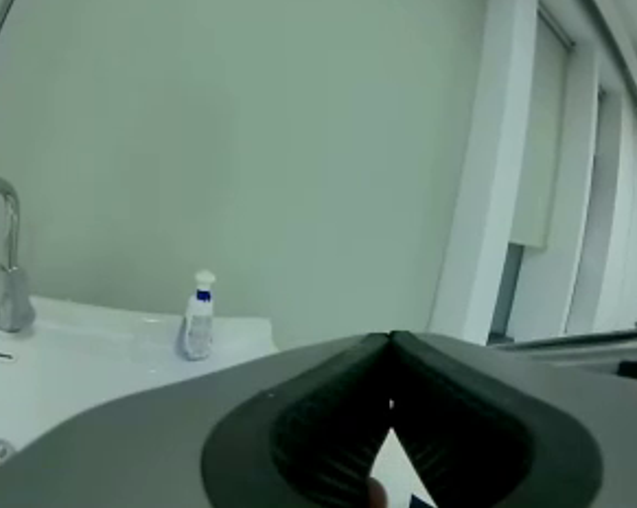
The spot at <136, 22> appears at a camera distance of 62.7 cm.
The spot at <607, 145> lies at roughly 201.7 cm from the camera.
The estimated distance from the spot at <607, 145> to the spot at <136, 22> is 322.4 cm.
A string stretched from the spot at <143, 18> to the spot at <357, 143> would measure 68.3 cm.
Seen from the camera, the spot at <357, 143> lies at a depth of 98.0 cm.
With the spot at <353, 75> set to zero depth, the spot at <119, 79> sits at -26.1 cm.
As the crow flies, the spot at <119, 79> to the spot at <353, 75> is 64.9 cm.
